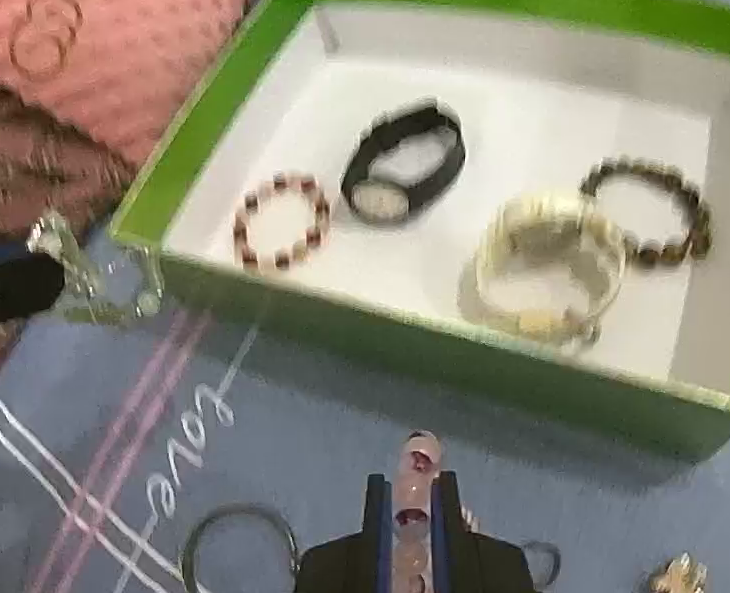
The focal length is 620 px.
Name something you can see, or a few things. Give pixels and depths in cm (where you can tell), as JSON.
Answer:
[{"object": "metal ring", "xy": [238, 546]}, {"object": "green box", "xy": [456, 341], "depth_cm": 21.2}, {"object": "pale pink beaded bracelet", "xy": [418, 466]}, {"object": "small gold ornament", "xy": [676, 578], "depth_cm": 19.6}]

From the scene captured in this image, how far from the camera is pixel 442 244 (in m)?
0.304

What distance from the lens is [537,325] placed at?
251 millimetres

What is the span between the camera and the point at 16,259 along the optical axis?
0.158 meters

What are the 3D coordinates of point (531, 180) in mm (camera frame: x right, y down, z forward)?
(85, -61, 308)

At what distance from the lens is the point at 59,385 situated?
33.5 cm

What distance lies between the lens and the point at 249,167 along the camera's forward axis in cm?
35.6

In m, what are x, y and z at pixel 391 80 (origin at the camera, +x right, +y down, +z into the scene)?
(0.015, -0.134, 0.367)

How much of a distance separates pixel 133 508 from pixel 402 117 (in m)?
0.250

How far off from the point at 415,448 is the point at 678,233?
0.207 metres

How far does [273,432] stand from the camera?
0.934ft

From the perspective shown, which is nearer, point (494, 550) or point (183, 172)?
point (494, 550)

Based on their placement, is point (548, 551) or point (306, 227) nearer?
point (548, 551)

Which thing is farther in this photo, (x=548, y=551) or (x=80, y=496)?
(x=80, y=496)

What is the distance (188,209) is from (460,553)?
26.8 cm

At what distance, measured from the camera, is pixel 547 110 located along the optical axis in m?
0.326

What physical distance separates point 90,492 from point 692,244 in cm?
33.1

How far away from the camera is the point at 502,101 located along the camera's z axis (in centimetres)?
33.7
